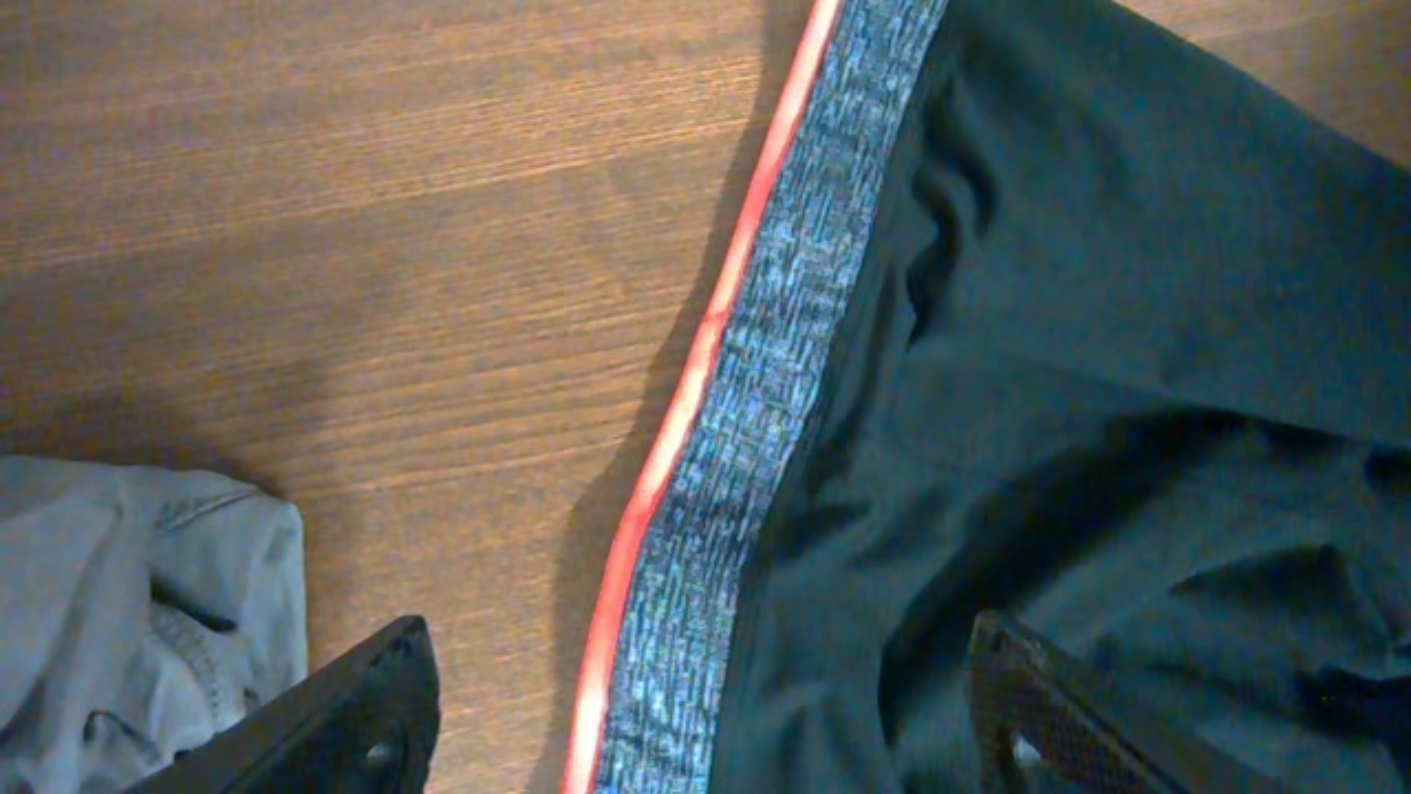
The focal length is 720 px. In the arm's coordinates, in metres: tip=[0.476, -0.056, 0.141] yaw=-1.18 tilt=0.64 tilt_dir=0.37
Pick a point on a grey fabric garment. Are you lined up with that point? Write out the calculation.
Grey fabric garment: at (155, 647)
Where the gripper would land if lowered vertically: (695, 583)
Gap right in the image ≈ -0.143 m
Gap up in the image ≈ -0.016 m
Image right, in the arm's axes = (cos(yaw), sin(yaw)) = (cos(-1.18), sin(-1.18)) = (0.381, -0.925)
Image up, in the arm's axes = (-sin(yaw), cos(yaw)) = (0.925, 0.381)
Move = gap right · image right + gap up · image up = -0.143 · (0.381, -0.925) + (-0.016) · (0.925, 0.381) = (-0.069, 0.126) m
New position = tip + move = (0.476, -0.056) + (-0.069, 0.126) = (0.407, 0.070) m
Length of the move = √((-0.069)² + 0.126²) = 0.144 m
Lined up (within 0.02 m)? 0.144 ≥ 0.02, so no
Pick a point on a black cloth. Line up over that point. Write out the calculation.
Black cloth: at (1099, 459)
Where the gripper would land if lowered vertically: (695, 583)
Gap right in the image ≈ 0.140 m
Gap up in the image ≈ 0.043 m
Image right, in the arm's axes = (cos(yaw), sin(yaw)) = (cos(-1.18), sin(-1.18)) = (0.381, -0.925)
Image up, in the arm's axes = (-sin(yaw), cos(yaw)) = (0.925, 0.381)
Move = gap right · image right + gap up · image up = 0.140 · (0.381, -0.925) + 0.043 · (0.925, 0.381) = (0.093, -0.113) m
New position = tip + move = (0.476, -0.056) + (0.093, -0.113) = (0.569, -0.169) m
Length of the move = √(0.093² + (-0.113)²) = 0.146 m
Lined up to begin with (within 0.02 m)? 0.146 ≥ 0.02, so no
